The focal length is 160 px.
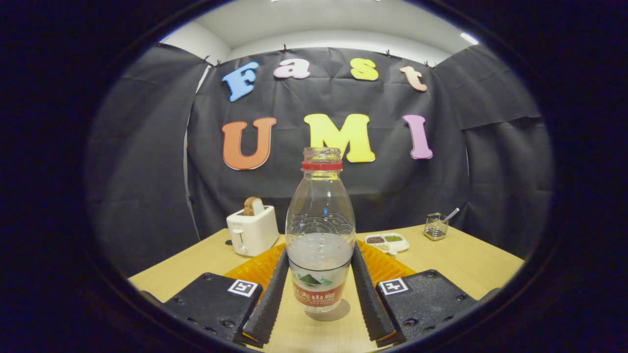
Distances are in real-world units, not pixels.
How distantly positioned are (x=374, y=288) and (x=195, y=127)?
3.603 ft

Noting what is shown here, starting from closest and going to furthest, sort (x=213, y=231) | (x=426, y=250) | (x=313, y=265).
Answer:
(x=313, y=265) < (x=426, y=250) < (x=213, y=231)

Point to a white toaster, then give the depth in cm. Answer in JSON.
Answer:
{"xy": [251, 230], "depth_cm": 45.3}

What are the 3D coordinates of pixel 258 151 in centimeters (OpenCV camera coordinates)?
(-29.8, -17.6, 74.7)

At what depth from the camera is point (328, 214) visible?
101 millimetres

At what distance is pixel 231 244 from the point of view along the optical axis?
21.07 inches

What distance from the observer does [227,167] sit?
2.427 feet

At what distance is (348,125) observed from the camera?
777mm

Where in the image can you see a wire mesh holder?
(435, 226)

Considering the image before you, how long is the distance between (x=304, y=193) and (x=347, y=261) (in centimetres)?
6.6

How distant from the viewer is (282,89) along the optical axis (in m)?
0.78

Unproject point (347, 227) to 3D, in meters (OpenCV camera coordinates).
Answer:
(0.020, 0.036, 0.106)

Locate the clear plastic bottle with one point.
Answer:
(320, 235)

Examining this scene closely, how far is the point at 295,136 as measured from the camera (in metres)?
0.76

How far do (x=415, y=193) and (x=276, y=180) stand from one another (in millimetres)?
743

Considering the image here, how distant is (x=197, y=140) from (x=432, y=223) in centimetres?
127.2

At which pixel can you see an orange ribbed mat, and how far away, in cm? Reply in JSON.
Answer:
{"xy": [387, 264], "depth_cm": 9.1}

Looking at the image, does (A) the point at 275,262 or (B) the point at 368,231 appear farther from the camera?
(B) the point at 368,231

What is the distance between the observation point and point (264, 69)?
783 millimetres

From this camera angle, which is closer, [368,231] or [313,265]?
[313,265]

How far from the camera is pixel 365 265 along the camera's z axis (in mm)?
94

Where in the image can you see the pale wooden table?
[471,264]
